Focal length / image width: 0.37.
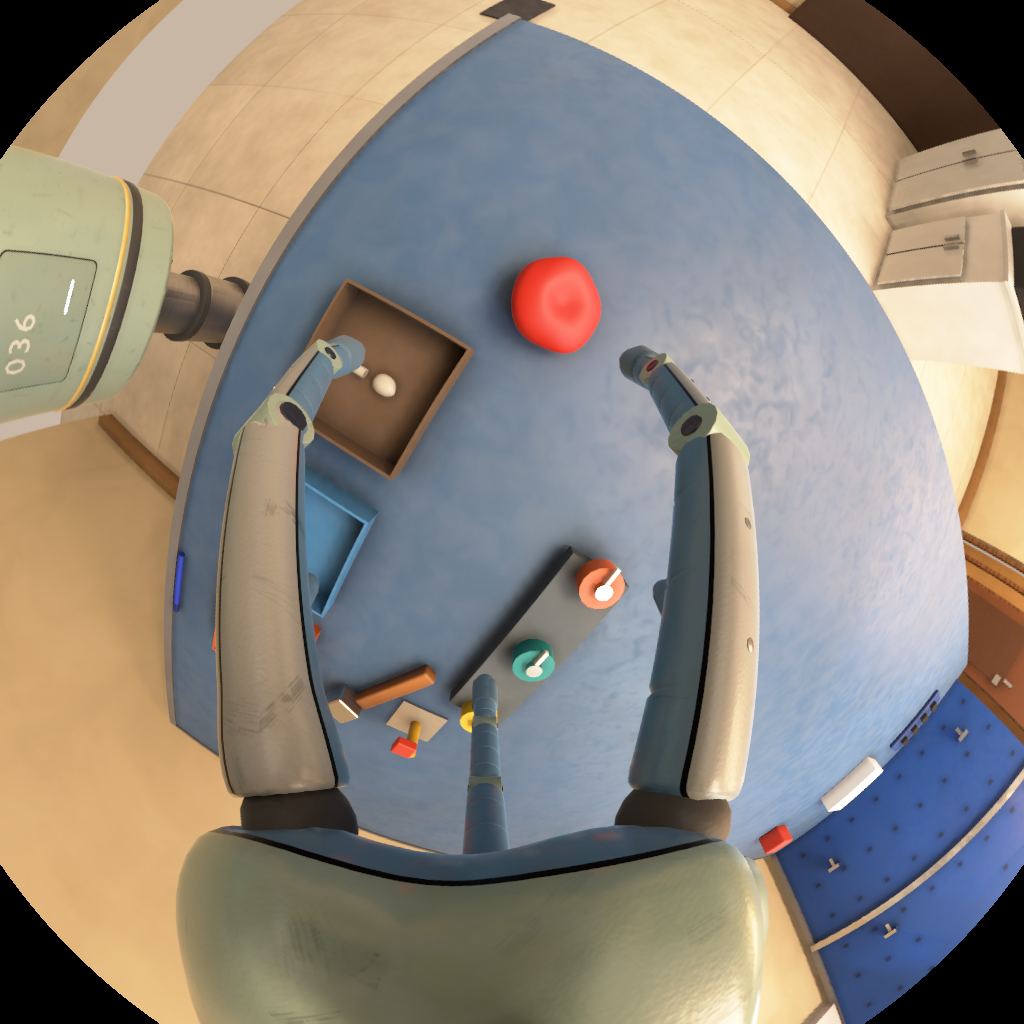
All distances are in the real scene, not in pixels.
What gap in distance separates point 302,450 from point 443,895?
0.240 ft

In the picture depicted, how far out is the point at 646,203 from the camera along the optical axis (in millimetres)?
281

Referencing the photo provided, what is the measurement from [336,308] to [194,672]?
0.658 metres

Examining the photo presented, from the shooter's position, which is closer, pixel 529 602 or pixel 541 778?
pixel 529 602

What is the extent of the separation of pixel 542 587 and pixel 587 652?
0.126 metres

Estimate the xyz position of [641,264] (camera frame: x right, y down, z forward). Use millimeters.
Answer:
(131, -250, 305)

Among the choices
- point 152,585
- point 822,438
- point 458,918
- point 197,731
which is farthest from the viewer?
point 152,585

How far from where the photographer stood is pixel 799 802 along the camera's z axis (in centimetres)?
76.8

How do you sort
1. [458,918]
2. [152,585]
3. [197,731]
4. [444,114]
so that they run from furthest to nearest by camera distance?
[152,585] > [197,731] > [444,114] > [458,918]

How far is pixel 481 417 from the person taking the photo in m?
0.353

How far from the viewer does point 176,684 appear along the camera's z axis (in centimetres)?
47.7

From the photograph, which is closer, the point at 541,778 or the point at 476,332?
the point at 476,332

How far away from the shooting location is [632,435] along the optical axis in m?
0.362

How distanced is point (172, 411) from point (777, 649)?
6.826ft

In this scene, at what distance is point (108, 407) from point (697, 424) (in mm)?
2346

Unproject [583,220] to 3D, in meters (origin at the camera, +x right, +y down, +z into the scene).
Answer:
(0.071, -0.290, 0.290)

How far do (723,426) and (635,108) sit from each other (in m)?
0.491

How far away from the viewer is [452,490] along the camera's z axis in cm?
37.5

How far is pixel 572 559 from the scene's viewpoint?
1.241 feet

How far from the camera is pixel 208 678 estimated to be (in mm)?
465

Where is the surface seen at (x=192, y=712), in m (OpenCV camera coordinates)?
(-0.674, 0.423, 0.503)

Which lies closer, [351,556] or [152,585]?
[351,556]

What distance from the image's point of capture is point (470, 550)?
39.6cm
